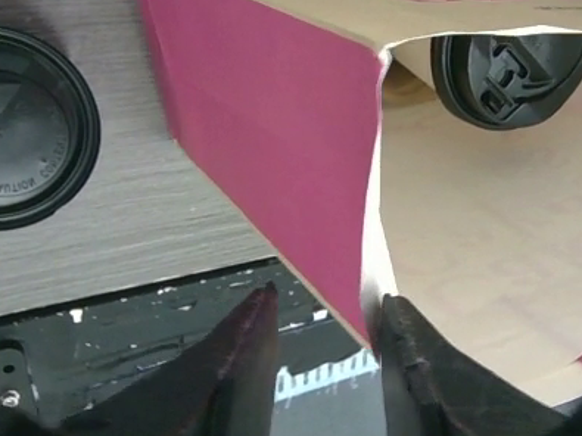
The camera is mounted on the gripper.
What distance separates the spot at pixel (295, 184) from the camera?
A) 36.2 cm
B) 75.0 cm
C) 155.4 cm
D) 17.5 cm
D
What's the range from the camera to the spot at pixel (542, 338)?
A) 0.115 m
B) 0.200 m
B
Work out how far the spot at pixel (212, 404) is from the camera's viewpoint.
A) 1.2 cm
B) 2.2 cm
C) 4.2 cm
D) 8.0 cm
D
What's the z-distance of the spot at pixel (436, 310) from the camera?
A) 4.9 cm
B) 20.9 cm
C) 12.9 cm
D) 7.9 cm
B
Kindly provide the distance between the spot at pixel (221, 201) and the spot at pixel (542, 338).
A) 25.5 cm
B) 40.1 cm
A
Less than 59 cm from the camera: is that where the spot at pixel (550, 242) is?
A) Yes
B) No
A
